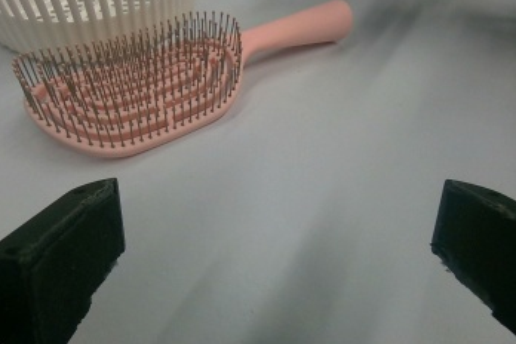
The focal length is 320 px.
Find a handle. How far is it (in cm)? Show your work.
Pixel: (319, 24)
Edge pixels: (289, 15), (299, 44)
Size in the image = sqrt((299 - 289)^2 + (44 - 15)^2) = 31 px
Real size: about 2.2 cm
Depth = focal length * real size / size in the image = 320 * 2.2 / 31 = 22.7 cm
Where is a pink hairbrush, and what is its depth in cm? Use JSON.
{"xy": [123, 92], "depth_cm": 17.9}
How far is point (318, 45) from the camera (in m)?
0.261
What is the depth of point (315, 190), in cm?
17.3
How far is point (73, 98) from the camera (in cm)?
16.8
